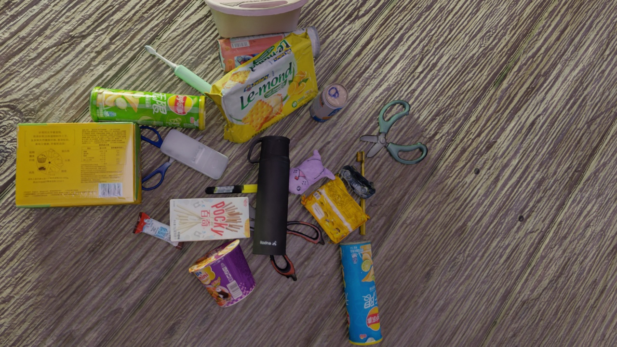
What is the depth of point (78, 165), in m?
0.81
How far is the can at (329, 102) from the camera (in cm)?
94.2
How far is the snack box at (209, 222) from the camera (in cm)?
89.4
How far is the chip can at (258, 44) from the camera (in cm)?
96.0
